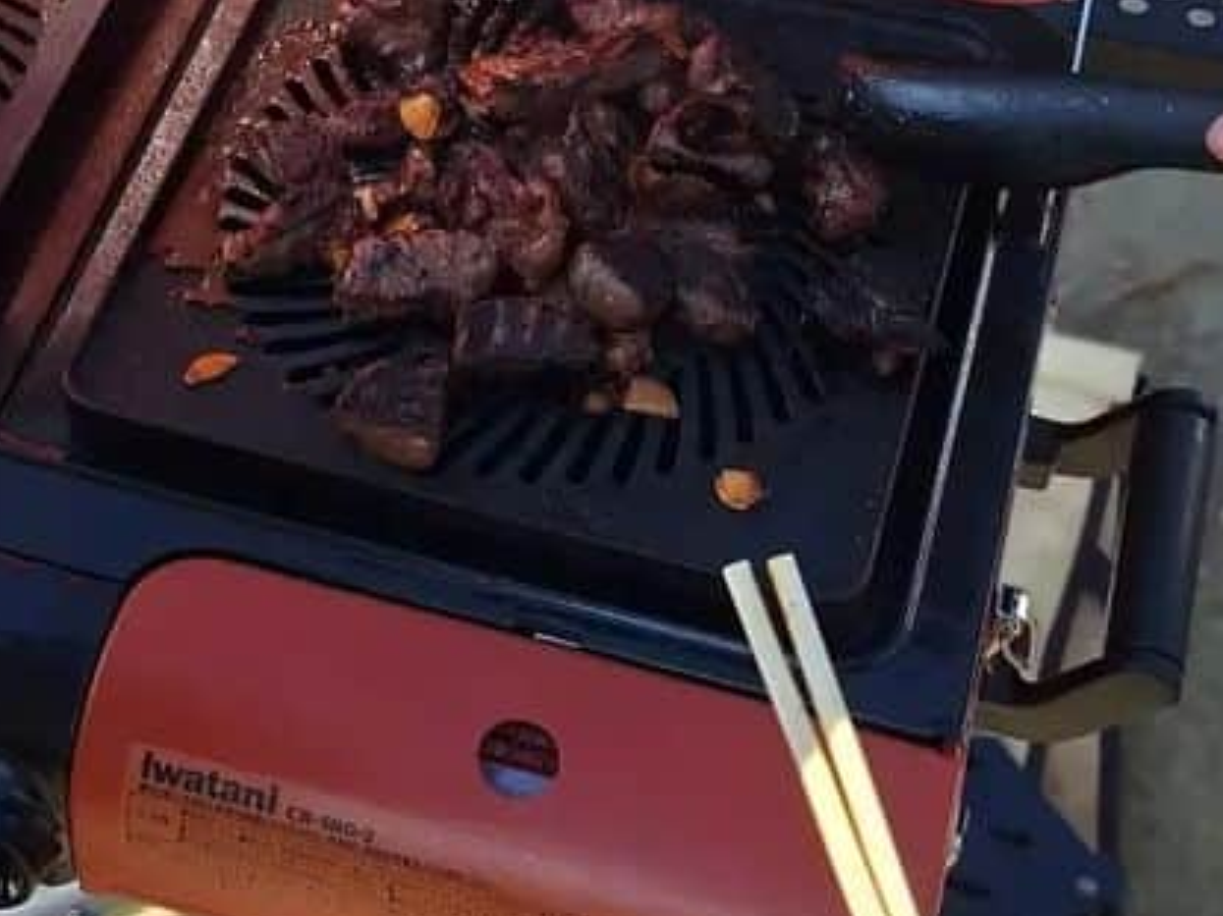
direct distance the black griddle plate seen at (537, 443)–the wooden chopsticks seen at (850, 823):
5.0 inches
